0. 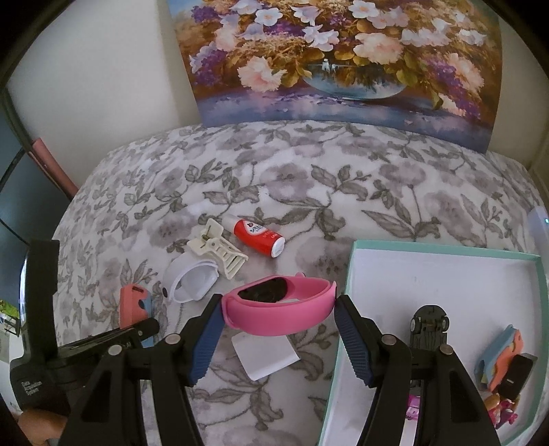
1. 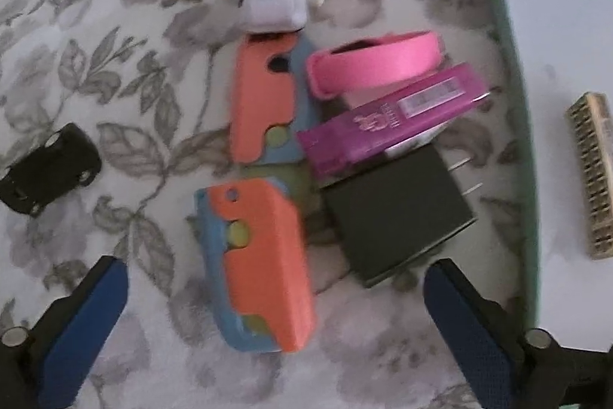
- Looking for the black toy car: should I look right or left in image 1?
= left
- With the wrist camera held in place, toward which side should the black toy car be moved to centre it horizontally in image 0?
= left
